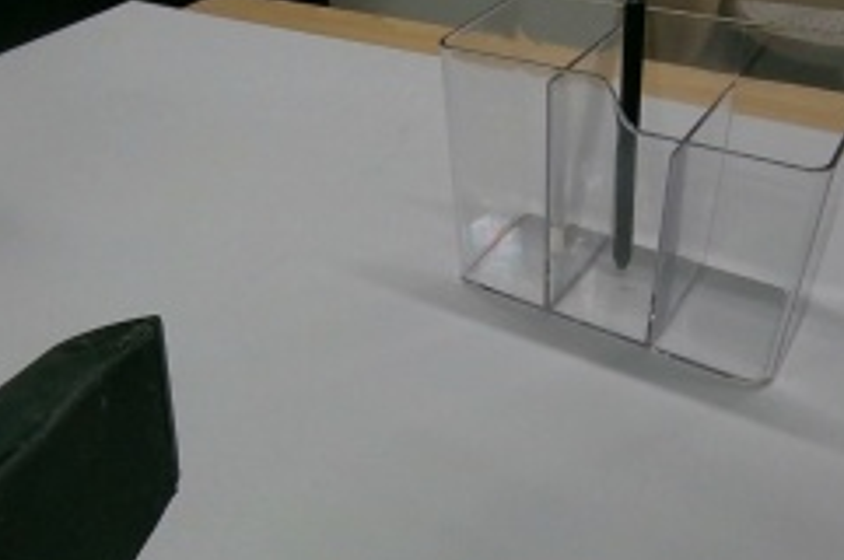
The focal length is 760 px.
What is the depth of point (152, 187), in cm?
39.6
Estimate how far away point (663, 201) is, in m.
0.234
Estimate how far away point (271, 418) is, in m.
0.264
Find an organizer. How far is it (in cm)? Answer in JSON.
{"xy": [758, 89], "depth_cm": 25.7}
